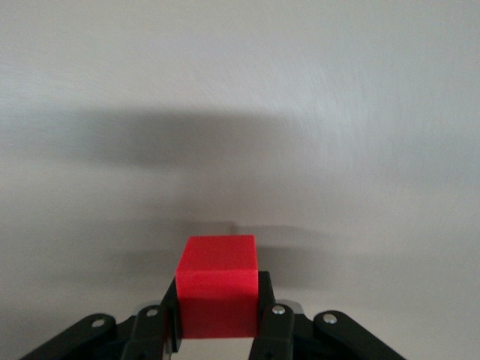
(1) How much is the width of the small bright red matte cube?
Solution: ~34 mm
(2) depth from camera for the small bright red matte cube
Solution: ~121 mm
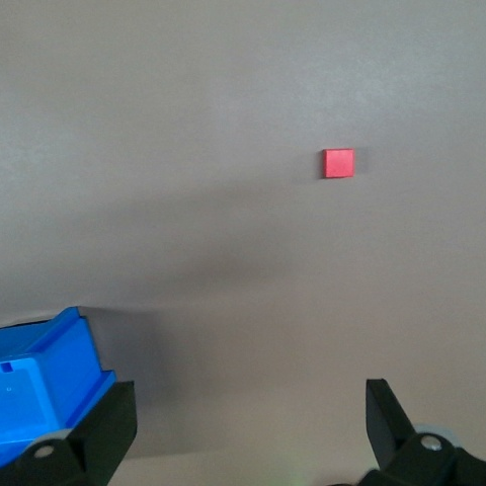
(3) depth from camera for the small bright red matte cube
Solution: ~503 mm
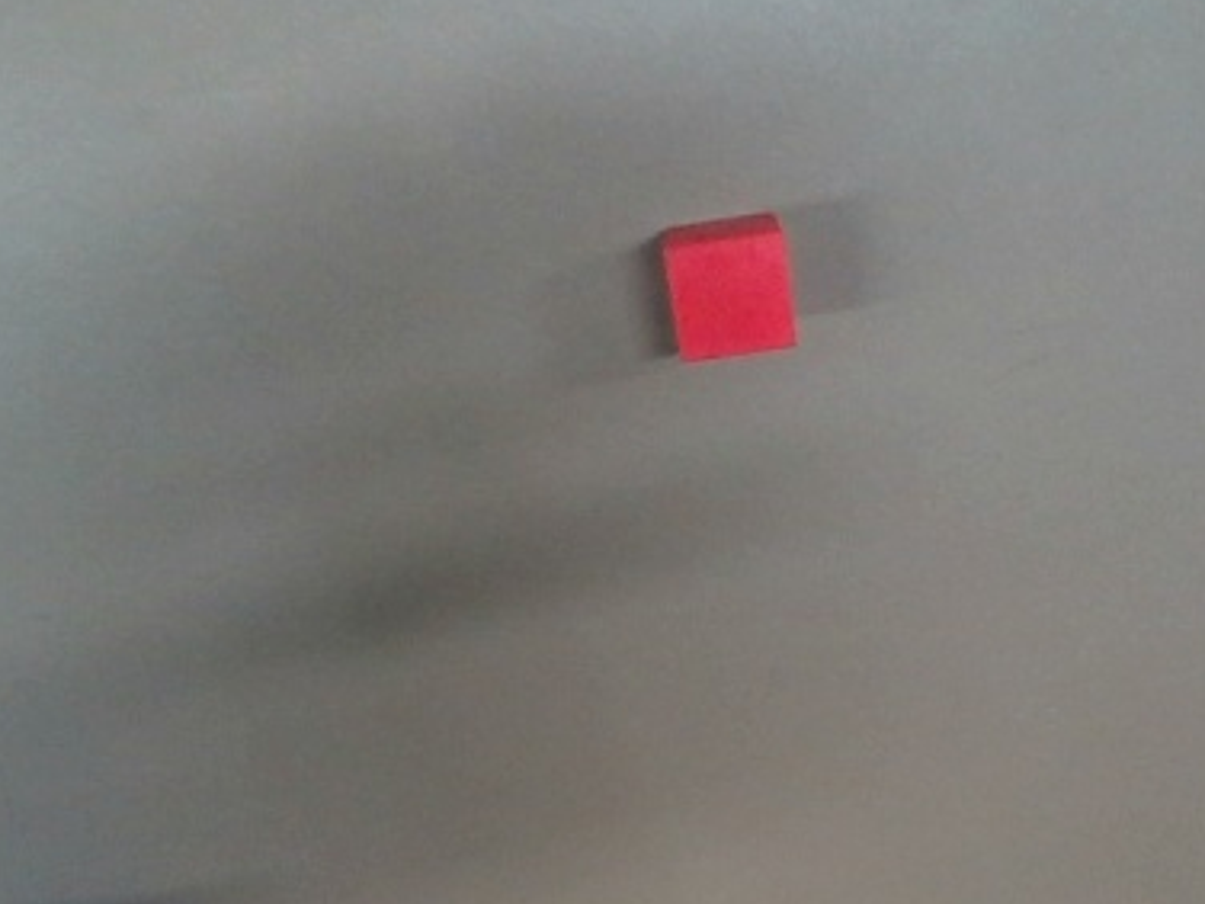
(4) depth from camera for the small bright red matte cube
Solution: ~366 mm
